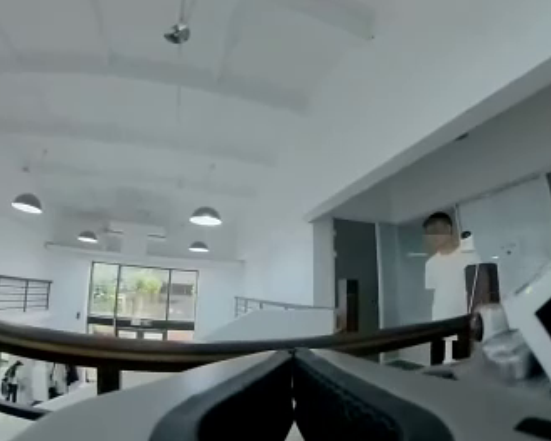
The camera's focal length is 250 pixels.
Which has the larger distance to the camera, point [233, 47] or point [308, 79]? point [308, 79]
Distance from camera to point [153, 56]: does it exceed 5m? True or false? false
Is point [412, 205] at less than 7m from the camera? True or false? true
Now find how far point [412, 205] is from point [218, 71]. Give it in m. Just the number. 3.33
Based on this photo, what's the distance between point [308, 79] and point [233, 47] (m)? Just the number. 0.98
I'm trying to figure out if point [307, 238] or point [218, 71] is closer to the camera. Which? point [218, 71]
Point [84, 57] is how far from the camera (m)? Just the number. 2.37
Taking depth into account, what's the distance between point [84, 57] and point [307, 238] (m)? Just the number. 3.79
